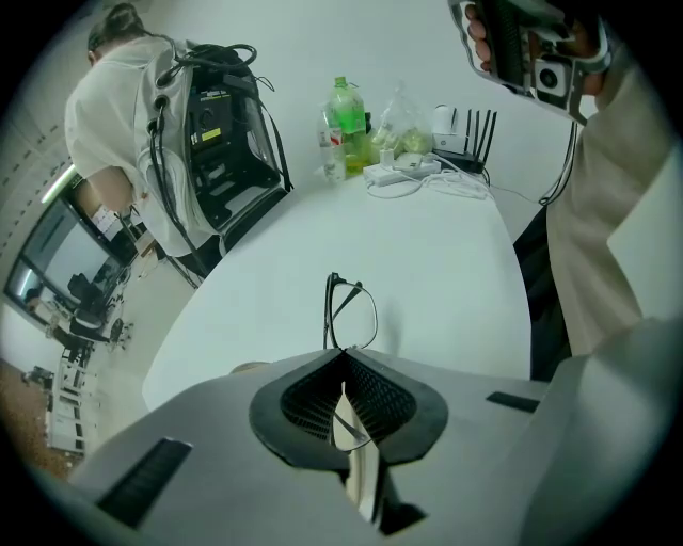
(1) is the surface at (304,171) closer than 140 centimetres to the camera
Solution: yes
(2) Which is farther from the spot the photo was taken from, the surface at (435,342) or the surface at (209,263)?
Solution: the surface at (209,263)
(3) Tell me the distance between the camera and the surface at (392,375). A rough figure will do.
Solution: ~7 centimetres
(4) What's the camera's distance to the surface at (336,188)? A rough figure will do.
Solution: ~43 centimetres
(5) What's the range from the camera to the surface at (406,145)? A rough figure will do.
Solution: ~44 centimetres
(6) What's the as-the-crow-flies distance from the surface at (448,324) to the surface at (209,263)? A rough figure will do.
Solution: ~53 centimetres
(7) Not the pixel distance, the real one: how far is the surface at (435,342) from the surface at (336,188)? A rough figure will do.
Solution: ~44 centimetres
(8) Along the viewing direction, how far away is the surface at (448,324)? A rough figure will do.
Solution: ~18 centimetres
